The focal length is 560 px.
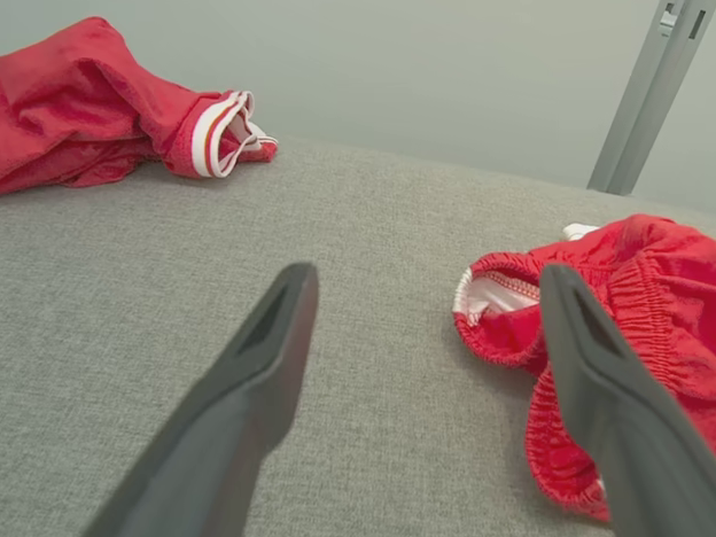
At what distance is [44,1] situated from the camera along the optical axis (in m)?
0.71

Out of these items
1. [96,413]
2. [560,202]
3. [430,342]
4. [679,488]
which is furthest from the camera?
[560,202]

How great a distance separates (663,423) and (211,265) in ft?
0.85

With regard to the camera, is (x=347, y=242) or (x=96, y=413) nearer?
(x=96, y=413)

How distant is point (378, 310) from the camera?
0.28 metres

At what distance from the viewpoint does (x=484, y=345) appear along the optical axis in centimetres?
25.4

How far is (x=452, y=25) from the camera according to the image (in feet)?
2.22

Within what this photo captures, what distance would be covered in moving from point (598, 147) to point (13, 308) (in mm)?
714

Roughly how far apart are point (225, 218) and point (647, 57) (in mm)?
613

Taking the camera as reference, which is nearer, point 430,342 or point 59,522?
point 59,522

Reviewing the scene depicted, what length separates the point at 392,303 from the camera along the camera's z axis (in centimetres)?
29.1

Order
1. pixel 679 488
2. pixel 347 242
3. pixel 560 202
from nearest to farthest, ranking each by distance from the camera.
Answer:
pixel 679 488
pixel 347 242
pixel 560 202

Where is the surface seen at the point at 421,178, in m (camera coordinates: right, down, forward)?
(0.051, -0.071, 0.433)

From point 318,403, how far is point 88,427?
0.09 meters

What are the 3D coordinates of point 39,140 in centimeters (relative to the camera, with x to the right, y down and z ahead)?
(-17.1, -7.0, 31.4)

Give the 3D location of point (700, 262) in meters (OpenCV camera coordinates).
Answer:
(0.141, -0.003, 0.219)

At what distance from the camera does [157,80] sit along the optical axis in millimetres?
378

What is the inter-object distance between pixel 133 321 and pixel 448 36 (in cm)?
57.1

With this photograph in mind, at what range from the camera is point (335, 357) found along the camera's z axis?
25.7cm

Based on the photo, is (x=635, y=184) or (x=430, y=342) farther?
(x=635, y=184)

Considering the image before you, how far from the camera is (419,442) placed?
22.7 cm

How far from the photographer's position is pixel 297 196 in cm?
37.1
